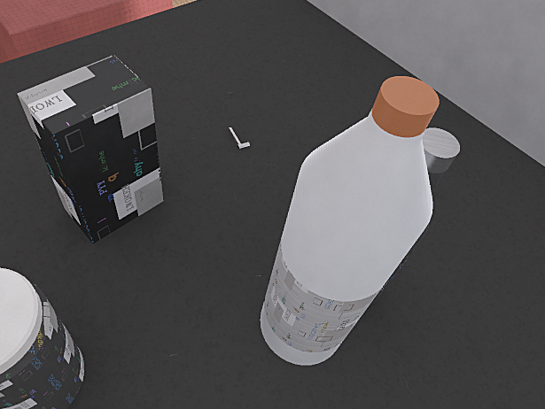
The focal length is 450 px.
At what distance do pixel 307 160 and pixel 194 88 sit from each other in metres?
0.434

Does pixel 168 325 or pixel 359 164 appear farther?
pixel 168 325

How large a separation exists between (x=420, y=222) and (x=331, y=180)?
6.0 centimetres

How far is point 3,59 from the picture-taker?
151.4 centimetres

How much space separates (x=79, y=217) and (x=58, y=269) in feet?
0.202

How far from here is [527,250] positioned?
0.577m

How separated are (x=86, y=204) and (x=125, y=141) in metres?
0.080

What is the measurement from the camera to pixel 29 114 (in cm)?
38.9

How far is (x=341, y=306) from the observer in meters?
0.340

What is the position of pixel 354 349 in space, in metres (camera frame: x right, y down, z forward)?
(0.084, 0.149, 0.473)

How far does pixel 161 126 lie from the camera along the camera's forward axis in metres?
0.622

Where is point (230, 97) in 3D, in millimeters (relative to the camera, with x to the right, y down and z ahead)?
(-63, -162, 674)

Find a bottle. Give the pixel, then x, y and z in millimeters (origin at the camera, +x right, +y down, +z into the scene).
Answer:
(350, 224), at (45, 11, 265)

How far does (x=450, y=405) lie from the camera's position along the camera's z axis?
45.3cm

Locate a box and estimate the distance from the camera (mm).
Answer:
(98, 143), 405 mm

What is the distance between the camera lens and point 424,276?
1.755 feet

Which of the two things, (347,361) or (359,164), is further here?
(347,361)

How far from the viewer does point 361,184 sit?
0.837ft
